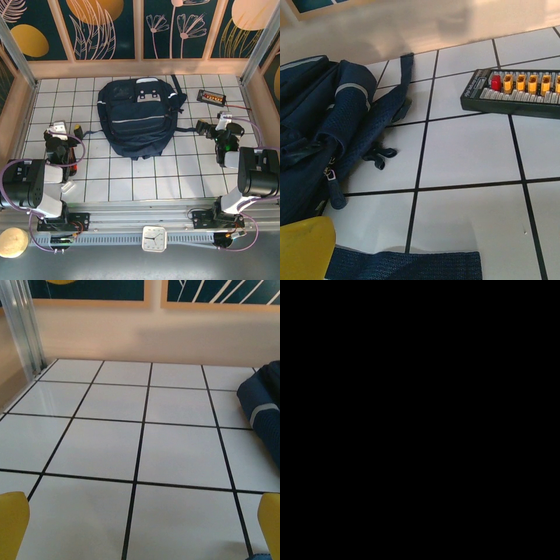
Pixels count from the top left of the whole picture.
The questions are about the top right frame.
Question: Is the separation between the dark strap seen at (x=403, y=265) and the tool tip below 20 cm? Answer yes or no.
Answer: yes

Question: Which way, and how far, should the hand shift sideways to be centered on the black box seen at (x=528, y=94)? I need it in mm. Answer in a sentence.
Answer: The sideways correction needed to align the end effector with the black box seen at (x=528, y=94) is 95 mm to the right.

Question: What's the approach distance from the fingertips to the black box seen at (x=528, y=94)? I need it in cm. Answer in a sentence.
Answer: The approach depth from the fingertips to the black box seen at (x=528, y=94) is about 18.5 cm.

